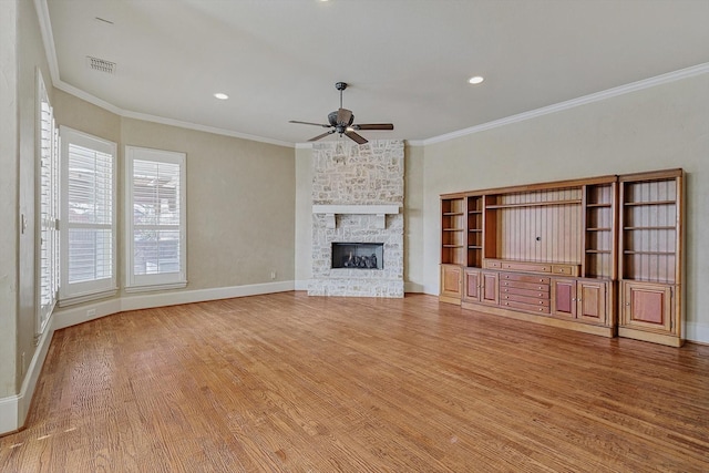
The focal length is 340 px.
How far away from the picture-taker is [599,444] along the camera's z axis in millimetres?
2127

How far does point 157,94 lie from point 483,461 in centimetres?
571

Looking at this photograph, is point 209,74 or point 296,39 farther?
point 209,74

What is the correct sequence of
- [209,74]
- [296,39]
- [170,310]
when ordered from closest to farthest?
[296,39] < [209,74] < [170,310]

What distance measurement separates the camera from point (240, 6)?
2.96 meters

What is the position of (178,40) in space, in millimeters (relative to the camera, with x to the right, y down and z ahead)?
(-1811, -2022, 3523)

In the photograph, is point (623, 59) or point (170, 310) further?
point (170, 310)

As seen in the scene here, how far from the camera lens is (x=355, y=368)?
10.9ft

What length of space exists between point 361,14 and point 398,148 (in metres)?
4.22

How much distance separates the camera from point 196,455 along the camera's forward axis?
2016mm

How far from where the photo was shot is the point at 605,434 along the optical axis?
7.32 feet

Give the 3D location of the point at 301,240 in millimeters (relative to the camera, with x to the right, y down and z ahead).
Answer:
(-1190, 100, 7727)

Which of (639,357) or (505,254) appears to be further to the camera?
(505,254)

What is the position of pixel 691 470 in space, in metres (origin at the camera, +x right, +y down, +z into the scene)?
(1.88, 1.30, 1.90)

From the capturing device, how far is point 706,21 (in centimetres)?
313

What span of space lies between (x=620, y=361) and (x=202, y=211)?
21.5ft

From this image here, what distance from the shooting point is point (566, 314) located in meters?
4.77

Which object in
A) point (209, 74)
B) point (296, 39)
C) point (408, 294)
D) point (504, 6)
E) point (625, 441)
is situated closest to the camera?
point (625, 441)

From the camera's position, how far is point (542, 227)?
5.52 metres

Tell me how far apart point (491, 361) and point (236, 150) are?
5902 millimetres

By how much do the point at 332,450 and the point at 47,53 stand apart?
15.6 ft

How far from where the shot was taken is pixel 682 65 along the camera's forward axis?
157 inches

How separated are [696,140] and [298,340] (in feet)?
17.5
